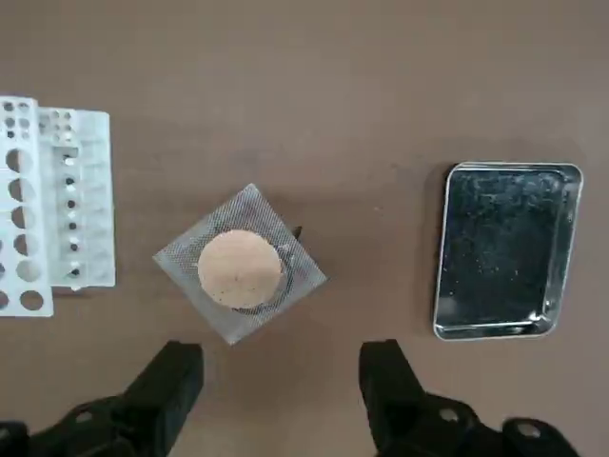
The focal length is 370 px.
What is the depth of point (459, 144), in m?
0.502
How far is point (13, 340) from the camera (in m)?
0.484
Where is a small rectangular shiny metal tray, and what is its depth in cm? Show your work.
Position in the image: (510, 213)
Opposite edges: (499, 336), (516, 163)
Size in pixels = sqrt((516 - 499)**2 + (336 - 163)**2) = 174 px
Real size ~ 26.3 cm
Distance = focal length * real size / size in pixels = 370 * 26.3 / 174 = 55.9 cm
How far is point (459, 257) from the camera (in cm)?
53.7
